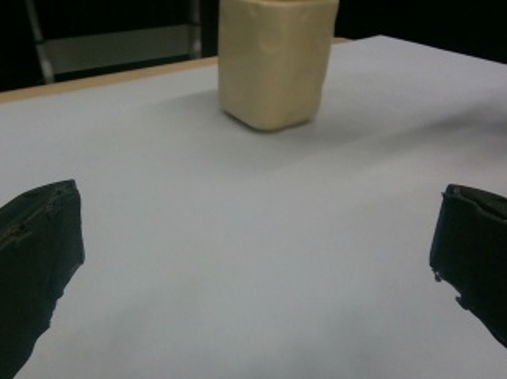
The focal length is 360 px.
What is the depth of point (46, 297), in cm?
7.6
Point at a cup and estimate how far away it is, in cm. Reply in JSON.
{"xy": [274, 20], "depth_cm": 27.4}
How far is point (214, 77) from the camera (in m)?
0.46
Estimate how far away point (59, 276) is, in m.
0.08
